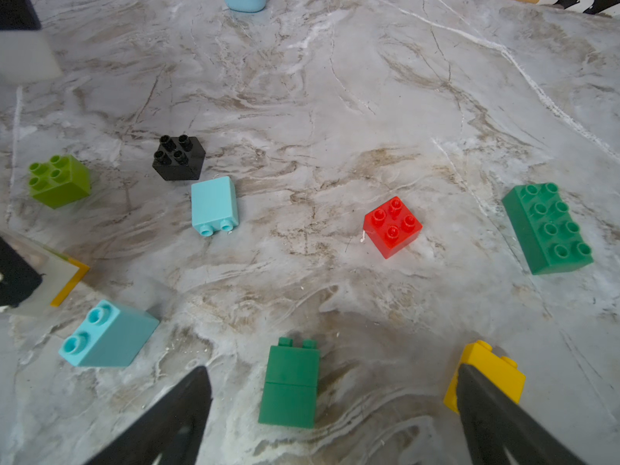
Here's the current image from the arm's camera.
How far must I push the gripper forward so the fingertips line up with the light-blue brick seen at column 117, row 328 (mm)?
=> 51 mm ahead.
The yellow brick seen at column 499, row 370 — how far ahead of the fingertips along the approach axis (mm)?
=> Approx. 43 mm.
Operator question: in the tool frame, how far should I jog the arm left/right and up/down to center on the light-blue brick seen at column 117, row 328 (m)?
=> Shift 0.130 m to the left and 0.029 m down.
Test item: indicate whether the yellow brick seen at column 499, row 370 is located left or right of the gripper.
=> That's right.
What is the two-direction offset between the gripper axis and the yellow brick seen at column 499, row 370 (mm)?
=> The sideways and vertical offset from the gripper's axis to the yellow brick seen at column 499, row 370 is 98 mm to the right and 52 mm down.
